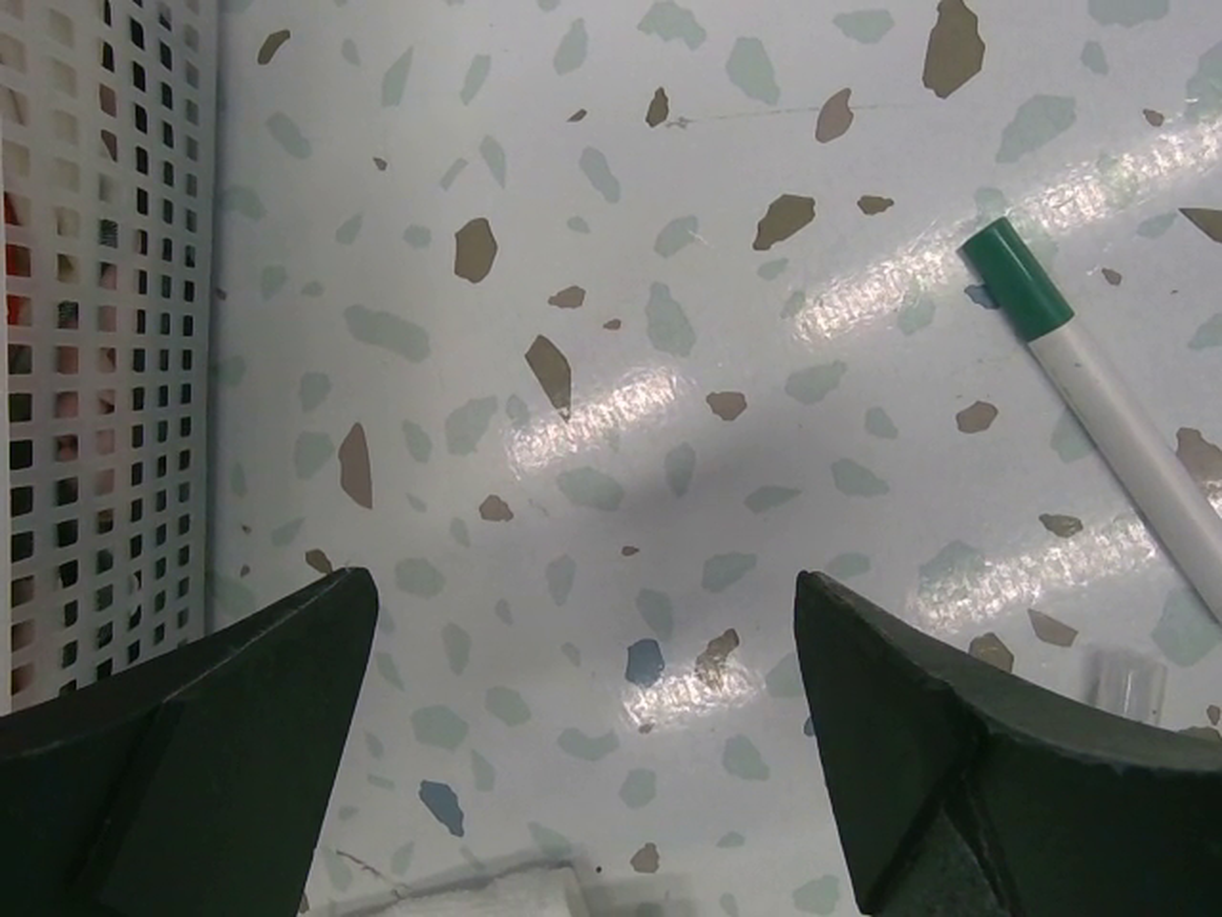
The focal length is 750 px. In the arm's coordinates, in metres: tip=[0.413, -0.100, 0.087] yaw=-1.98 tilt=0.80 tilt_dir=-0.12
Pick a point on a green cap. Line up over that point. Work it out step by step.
Green cap: at (1020, 287)
Where the gripper would land: (663, 527)
Error right in the image ≈ 0.092 m
Error up in the image ≈ 0.066 m
Image right, in the arm's axes = (cos(yaw), sin(yaw)) = (cos(-1.98), sin(-1.98)) = (-0.398, -0.917)
Image up, in the arm's axes = (-sin(yaw), cos(yaw)) = (0.917, -0.398)
Move = error right · image right + error up · image up = 0.092 · (-0.398, -0.917) + 0.066 · (0.917, -0.398) = (0.024, -0.111) m
New position = tip + move = (0.413, -0.100) + (0.024, -0.111) = (0.437, -0.211) m
Length of the move = √(0.024² + (-0.111)²) = 0.114 m
Lined up already (within 0.02 m)? 0.114 ≥ 0.02, so no
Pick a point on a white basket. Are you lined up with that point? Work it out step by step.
White basket: at (107, 81)
Where the gripper would land: (663, 527)
Error right in the image ≈ -0.125 m
Error up in the image ≈ 0.115 m
Image right, in the arm's axes = (cos(yaw), sin(yaw)) = (cos(-1.98), sin(-1.98)) = (-0.398, -0.917)
Image up, in the arm's axes = (-sin(yaw), cos(yaw)) = (0.917, -0.398)
Move = error right · image right + error up · image up = -0.125 · (-0.398, -0.917) + 0.115 · (0.917, -0.398) = (0.155, 0.069) m
New position = tip + move = (0.413, -0.100) + (0.155, 0.069) = (0.568, -0.031) m
Length of the move = √(0.155² + 0.069²) = 0.170 m
Lined up (within 0.02 m)? 0.170 ≥ 0.02, so no
